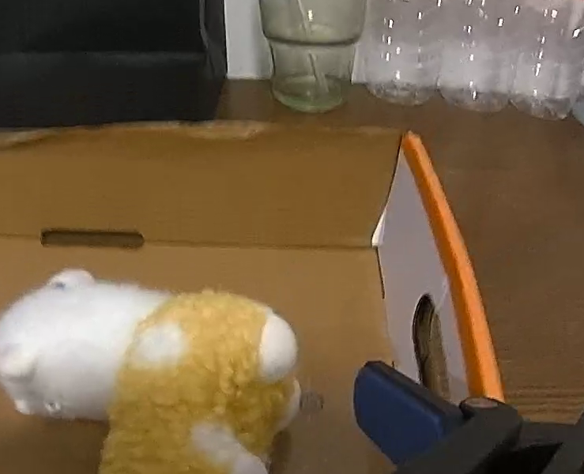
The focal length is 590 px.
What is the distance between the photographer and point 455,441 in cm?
8.3

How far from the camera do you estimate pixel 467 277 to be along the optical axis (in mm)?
194

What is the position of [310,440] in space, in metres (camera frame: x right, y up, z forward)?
(0.010, -0.080, 0.225)

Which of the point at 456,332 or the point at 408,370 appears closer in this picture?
the point at 456,332

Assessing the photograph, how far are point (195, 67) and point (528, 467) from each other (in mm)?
339

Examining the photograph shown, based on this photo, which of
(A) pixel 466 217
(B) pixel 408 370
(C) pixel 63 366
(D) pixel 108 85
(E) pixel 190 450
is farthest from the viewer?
(D) pixel 108 85

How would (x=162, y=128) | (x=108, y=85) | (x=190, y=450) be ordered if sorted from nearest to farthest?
(x=190, y=450) < (x=162, y=128) < (x=108, y=85)

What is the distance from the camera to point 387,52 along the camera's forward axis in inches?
17.19

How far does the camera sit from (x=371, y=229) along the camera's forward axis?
308 mm

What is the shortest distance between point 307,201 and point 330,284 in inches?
1.69

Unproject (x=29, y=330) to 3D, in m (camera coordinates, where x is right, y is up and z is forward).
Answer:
(-0.094, -0.035, 0.197)

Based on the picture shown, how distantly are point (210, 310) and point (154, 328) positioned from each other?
0.020 m

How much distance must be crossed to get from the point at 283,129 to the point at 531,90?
289 mm

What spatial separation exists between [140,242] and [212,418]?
158 mm

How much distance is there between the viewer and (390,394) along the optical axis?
0.393 ft

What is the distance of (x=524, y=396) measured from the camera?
0.247 meters

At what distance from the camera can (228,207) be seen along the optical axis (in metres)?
0.297

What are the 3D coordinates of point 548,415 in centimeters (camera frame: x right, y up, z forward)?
(11.8, -7.8, 23.9)

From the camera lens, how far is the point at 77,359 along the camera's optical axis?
0.622 ft

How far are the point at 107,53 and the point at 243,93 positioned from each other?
0.131 metres

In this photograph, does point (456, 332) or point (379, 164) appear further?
point (379, 164)

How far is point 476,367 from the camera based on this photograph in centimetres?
16.8

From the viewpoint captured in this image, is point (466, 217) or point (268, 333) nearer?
point (268, 333)
